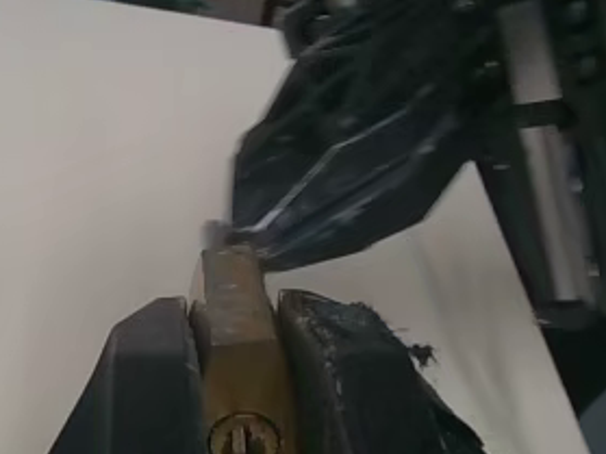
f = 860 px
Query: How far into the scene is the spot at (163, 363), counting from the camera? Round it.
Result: 8 cm
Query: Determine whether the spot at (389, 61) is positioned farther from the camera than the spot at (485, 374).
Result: no
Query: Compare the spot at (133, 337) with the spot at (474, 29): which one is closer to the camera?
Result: the spot at (133, 337)
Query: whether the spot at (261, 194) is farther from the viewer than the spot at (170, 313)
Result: yes
